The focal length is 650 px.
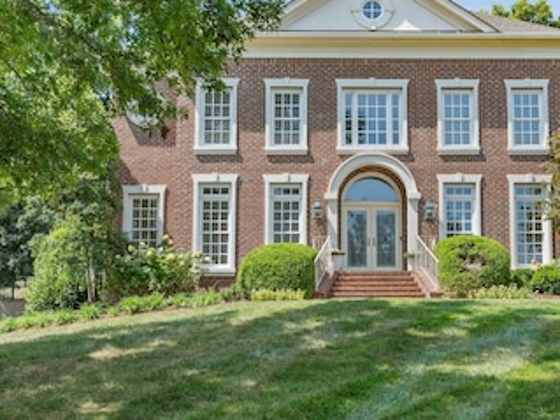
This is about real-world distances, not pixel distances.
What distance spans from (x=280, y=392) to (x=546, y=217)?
12973mm

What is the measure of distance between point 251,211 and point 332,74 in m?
4.51

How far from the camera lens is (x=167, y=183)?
751 inches

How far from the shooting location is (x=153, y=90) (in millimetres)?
8368

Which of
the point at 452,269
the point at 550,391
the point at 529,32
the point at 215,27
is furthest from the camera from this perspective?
the point at 529,32

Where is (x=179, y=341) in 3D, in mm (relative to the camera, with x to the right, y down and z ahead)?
(-1358, 1826, 9172)

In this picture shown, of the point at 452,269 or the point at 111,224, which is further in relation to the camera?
the point at 111,224

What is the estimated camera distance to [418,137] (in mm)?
18346

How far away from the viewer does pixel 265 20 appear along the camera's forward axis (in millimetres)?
8247

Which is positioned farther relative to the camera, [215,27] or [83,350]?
[83,350]

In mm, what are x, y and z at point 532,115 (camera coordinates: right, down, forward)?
(7199, -2720, 18111)

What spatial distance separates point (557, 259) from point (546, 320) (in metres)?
8.35

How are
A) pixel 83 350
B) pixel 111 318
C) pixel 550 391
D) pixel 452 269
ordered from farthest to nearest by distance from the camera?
pixel 452 269, pixel 111 318, pixel 83 350, pixel 550 391

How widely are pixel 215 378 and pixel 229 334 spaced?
226 cm

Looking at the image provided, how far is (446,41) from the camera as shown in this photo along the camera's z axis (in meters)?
18.4

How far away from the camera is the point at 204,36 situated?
736 cm

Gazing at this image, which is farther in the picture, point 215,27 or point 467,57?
point 467,57

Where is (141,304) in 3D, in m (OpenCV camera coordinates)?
(-2.77, 1.95, 13.67)

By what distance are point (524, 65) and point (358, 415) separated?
15413 millimetres

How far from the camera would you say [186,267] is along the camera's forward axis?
17475 millimetres

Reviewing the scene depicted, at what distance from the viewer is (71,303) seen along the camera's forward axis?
1735 cm

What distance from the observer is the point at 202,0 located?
7099mm

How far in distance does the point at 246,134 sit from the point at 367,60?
13.2 ft
